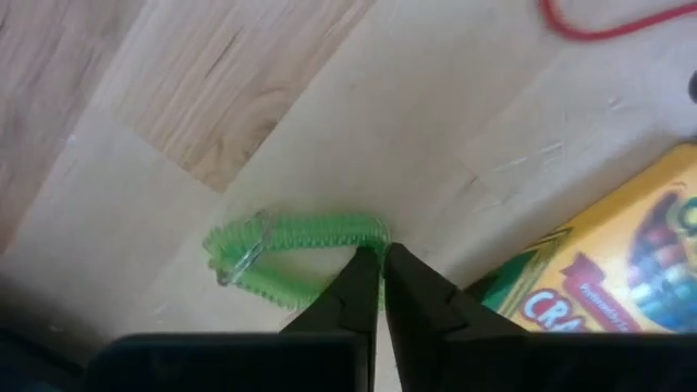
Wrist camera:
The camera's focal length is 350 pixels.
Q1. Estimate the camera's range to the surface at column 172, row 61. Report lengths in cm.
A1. about 9.3 centimeters

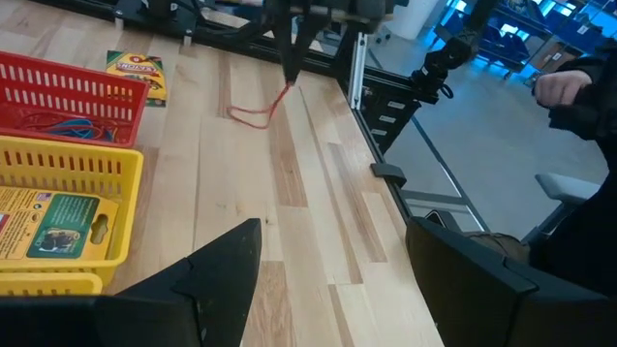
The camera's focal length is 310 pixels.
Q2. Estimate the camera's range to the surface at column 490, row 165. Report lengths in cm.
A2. about 263.5 centimeters

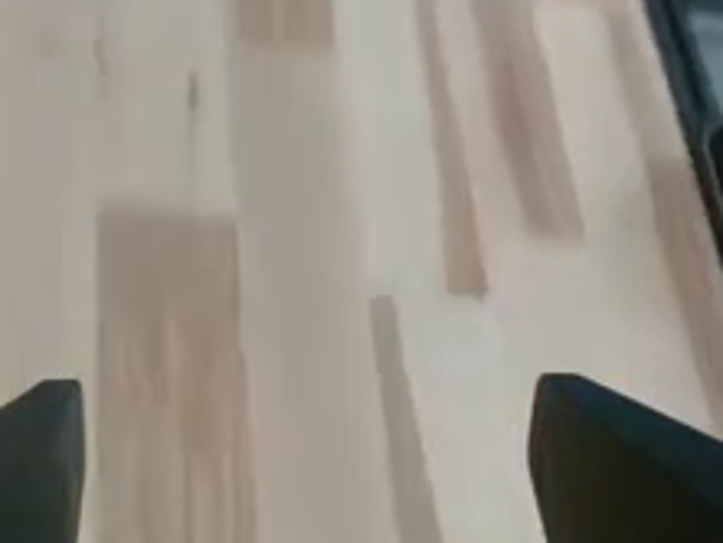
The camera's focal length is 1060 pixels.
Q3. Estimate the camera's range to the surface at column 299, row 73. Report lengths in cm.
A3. about 38.7 centimeters

